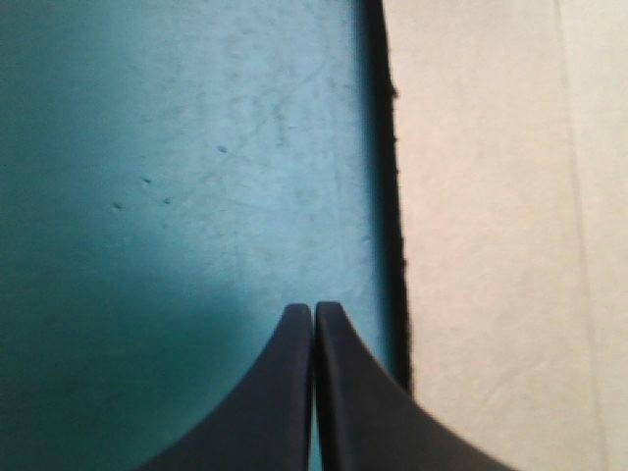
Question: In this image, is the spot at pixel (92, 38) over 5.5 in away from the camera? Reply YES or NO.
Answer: YES

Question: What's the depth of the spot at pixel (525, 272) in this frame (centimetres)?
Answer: 20.5 cm

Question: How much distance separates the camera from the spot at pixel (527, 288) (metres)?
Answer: 0.204 m

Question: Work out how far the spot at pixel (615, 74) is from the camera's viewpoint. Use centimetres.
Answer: 23.0 cm

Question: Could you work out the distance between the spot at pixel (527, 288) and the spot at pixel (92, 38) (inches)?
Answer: 7.7 in

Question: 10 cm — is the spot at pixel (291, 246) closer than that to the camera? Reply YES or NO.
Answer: NO

